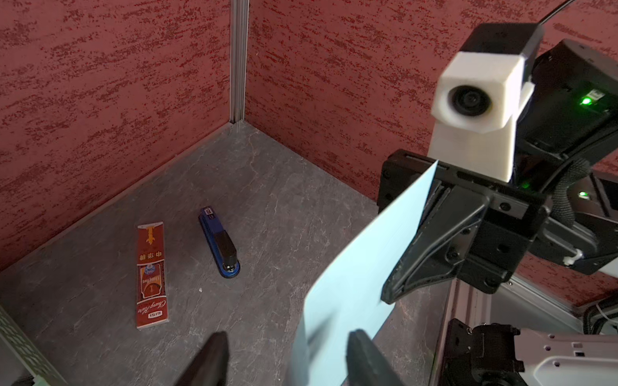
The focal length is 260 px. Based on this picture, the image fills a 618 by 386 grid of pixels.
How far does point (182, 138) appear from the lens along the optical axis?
0.693 meters

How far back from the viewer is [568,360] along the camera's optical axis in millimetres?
351

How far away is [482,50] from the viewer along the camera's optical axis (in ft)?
0.465

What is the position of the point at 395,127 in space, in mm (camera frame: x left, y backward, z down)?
(-201, -639, -143)

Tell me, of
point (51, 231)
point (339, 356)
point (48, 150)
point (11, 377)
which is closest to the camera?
point (339, 356)

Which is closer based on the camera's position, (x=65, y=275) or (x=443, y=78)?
(x=443, y=78)

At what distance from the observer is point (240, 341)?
0.449m

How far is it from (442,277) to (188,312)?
1.422 feet

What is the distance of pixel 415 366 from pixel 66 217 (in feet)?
2.429

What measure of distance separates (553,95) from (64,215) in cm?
73.8

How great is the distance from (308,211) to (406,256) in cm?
51.4

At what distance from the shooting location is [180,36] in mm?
544

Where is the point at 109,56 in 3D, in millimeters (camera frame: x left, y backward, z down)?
(353, -437, -226)

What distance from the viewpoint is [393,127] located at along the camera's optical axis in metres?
0.642

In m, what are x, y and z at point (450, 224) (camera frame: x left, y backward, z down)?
(-0.085, -0.167, 0.018)

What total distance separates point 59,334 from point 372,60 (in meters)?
0.744

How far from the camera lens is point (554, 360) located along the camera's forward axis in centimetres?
35.9

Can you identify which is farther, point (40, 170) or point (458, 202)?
point (40, 170)

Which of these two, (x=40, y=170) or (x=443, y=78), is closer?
(x=443, y=78)

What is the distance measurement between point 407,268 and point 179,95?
0.649 metres

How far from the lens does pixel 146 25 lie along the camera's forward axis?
469 millimetres

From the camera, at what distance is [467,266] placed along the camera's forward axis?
197 mm

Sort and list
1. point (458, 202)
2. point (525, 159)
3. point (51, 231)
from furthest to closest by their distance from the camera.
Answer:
1. point (51, 231)
2. point (525, 159)
3. point (458, 202)
